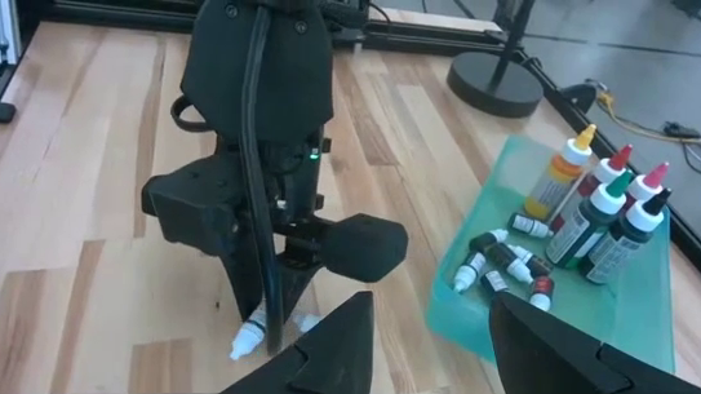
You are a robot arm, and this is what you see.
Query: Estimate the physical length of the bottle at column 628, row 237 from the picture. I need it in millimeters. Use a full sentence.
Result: The estimate for the length of the bottle at column 628, row 237 is 113 mm.
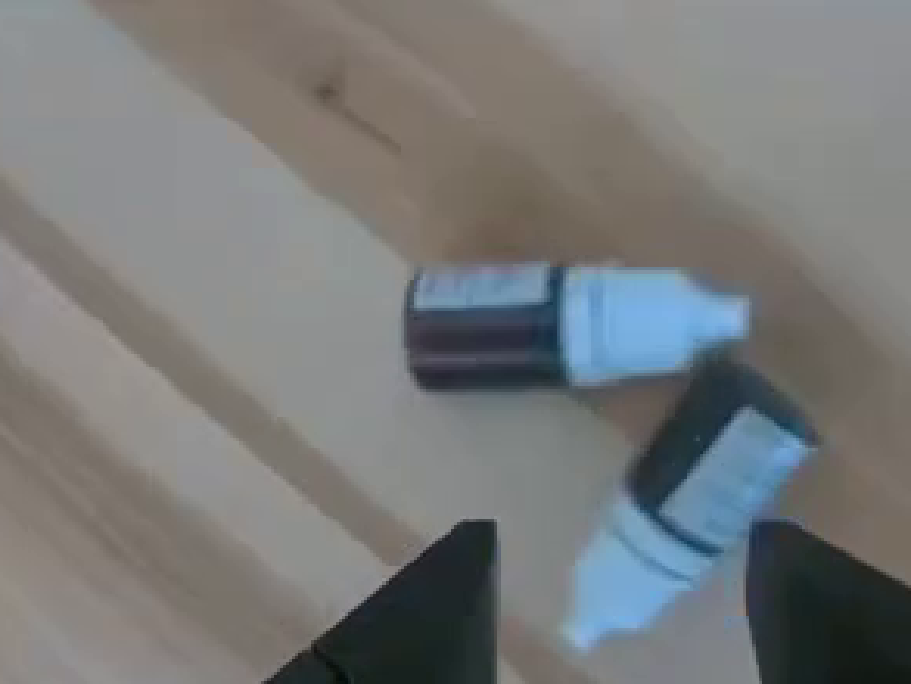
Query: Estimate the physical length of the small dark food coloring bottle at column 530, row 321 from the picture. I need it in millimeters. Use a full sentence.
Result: The estimate for the length of the small dark food coloring bottle at column 530, row 321 is 50 mm.
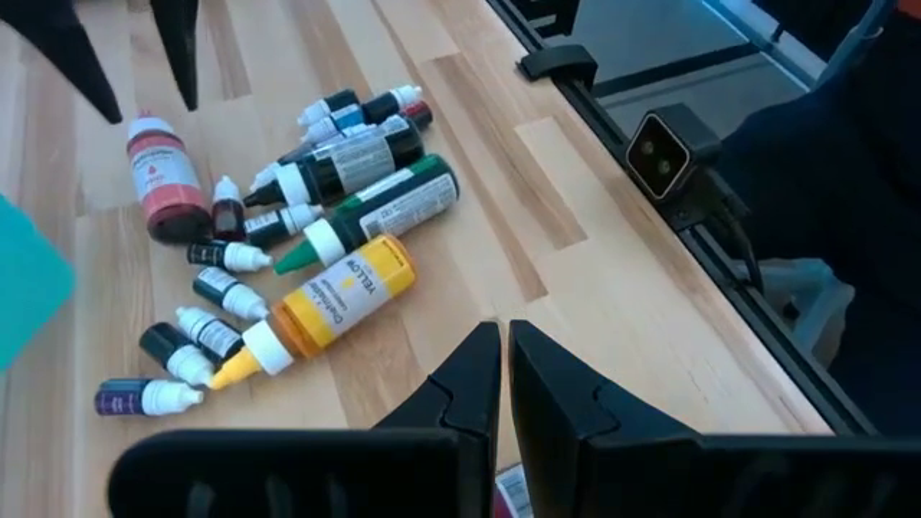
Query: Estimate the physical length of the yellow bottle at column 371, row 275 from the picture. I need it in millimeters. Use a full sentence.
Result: The estimate for the length of the yellow bottle at column 371, row 275 is 120 mm.
